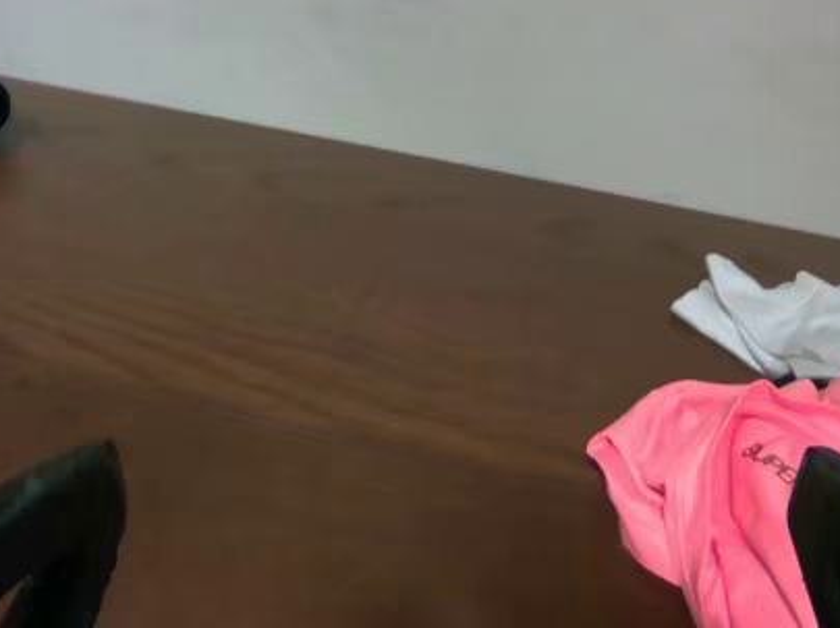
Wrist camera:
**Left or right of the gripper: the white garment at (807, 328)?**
Right

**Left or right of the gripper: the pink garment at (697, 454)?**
Right

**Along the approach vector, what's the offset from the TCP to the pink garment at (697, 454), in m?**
0.158 meters

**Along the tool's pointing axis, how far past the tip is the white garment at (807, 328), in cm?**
29.2 centimeters

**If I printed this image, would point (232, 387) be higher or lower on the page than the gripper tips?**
Higher

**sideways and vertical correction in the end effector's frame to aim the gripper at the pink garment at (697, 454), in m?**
0.103 meters right, then 0.131 meters down

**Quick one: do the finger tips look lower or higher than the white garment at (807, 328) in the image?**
Lower

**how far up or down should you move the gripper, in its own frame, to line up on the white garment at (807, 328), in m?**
0.147 meters down

